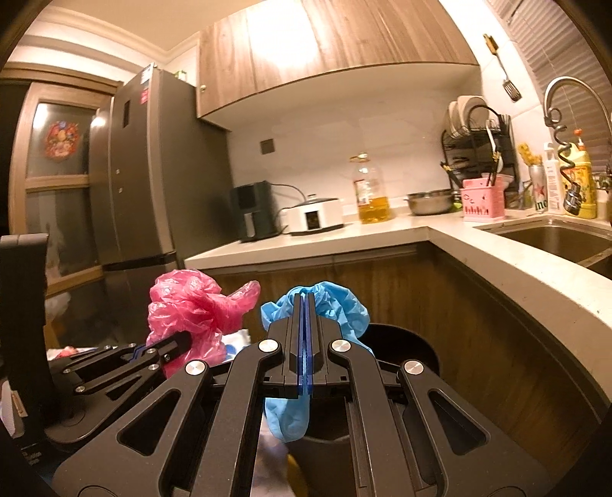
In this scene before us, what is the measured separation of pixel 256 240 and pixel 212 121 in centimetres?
75.4

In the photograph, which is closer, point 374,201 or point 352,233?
point 352,233

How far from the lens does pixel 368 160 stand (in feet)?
3.428

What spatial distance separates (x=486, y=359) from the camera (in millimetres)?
311

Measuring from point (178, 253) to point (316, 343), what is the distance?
39.14 inches

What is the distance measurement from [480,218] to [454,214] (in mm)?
310

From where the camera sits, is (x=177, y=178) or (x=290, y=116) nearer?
(x=177, y=178)

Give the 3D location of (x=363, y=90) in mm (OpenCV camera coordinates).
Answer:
(338, -854, 1069)

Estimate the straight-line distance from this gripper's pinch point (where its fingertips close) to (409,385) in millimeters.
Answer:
78

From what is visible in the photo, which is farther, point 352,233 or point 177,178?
point 177,178

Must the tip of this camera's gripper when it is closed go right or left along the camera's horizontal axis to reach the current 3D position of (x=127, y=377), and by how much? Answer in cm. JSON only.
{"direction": "left", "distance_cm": 9.3}

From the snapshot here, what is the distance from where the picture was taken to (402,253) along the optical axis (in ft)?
2.424

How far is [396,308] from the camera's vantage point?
2.535 ft

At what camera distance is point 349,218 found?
126.8 cm

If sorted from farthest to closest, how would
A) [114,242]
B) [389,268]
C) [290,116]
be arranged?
1. [290,116]
2. [114,242]
3. [389,268]

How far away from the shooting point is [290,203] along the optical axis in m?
1.359

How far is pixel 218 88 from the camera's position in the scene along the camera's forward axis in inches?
39.08

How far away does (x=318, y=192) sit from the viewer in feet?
4.334

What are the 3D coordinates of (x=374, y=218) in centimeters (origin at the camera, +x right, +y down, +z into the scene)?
(33.6, -11.6, 105.8)

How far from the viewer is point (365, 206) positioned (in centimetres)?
106.4

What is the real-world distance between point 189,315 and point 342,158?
1.266 meters

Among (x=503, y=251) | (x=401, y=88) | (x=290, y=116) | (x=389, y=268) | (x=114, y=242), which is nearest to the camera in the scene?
(x=503, y=251)

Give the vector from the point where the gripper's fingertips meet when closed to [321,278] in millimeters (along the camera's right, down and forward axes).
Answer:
(63, 89, 695)

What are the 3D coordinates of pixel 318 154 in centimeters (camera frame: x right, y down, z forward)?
(8.9, -51.8, 128.9)

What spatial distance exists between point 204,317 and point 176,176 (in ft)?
3.248

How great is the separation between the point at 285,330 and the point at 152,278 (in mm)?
1024

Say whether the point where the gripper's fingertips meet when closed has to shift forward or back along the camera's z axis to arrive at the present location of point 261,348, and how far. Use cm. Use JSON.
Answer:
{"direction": "back", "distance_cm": 4.8}
